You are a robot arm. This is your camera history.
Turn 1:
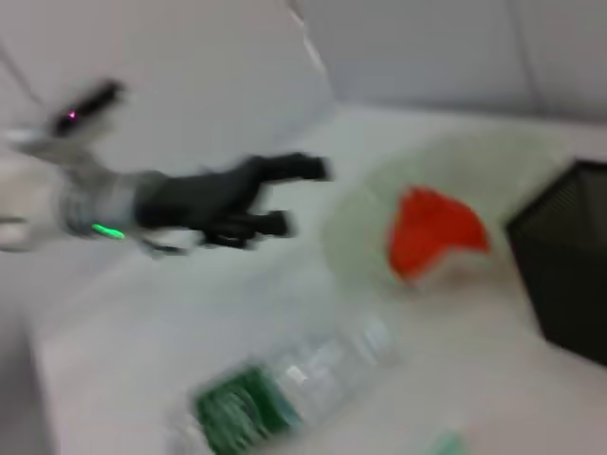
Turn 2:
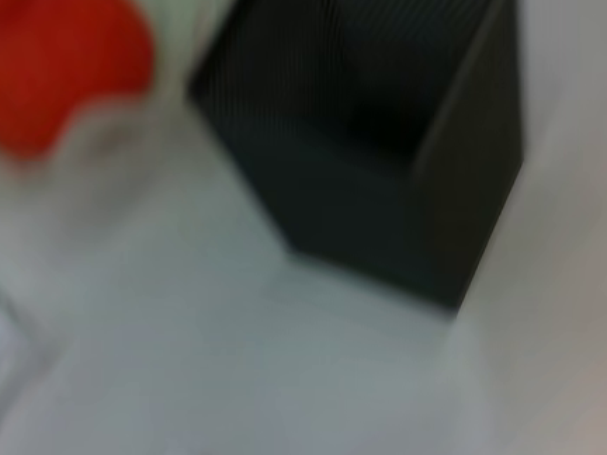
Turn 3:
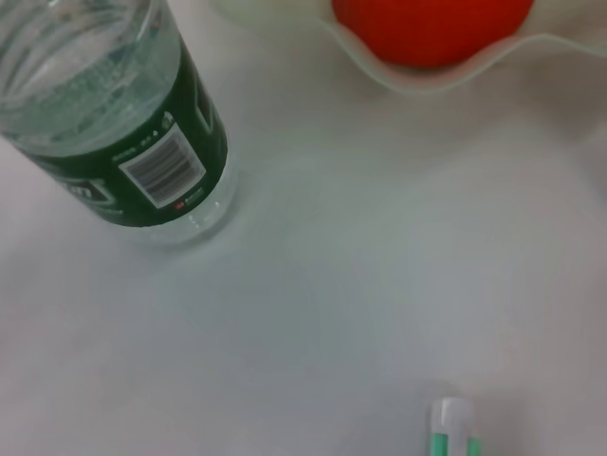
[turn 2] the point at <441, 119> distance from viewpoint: 0.220 meters
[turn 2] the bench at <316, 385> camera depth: 0.313 meters
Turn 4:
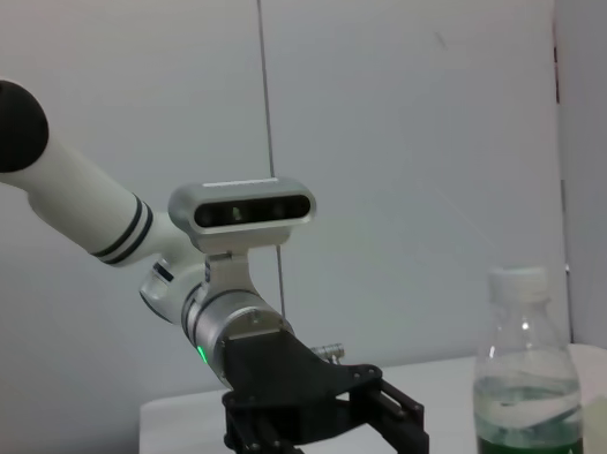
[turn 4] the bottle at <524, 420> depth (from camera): 0.385 meters
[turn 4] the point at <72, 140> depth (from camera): 0.806 meters
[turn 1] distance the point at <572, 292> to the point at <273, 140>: 0.704 meters
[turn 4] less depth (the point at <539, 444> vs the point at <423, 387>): The point at <539, 444>
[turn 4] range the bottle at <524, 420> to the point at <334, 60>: 0.594 meters
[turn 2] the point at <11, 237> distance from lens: 0.376 meters
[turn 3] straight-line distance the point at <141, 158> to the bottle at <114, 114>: 0.019 meters
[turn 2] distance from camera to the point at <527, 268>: 0.308 meters
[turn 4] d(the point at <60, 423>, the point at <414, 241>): 0.494 meters
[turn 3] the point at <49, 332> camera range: 0.228 meters
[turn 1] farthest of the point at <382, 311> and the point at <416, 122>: The point at <416, 122>
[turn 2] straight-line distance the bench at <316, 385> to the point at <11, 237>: 0.154 meters
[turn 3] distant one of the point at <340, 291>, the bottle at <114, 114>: The point at <340, 291>
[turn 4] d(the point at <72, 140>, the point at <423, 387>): 0.496 meters
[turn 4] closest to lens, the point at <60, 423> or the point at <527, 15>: The point at <60, 423>
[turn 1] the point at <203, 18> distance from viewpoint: 0.866 meters
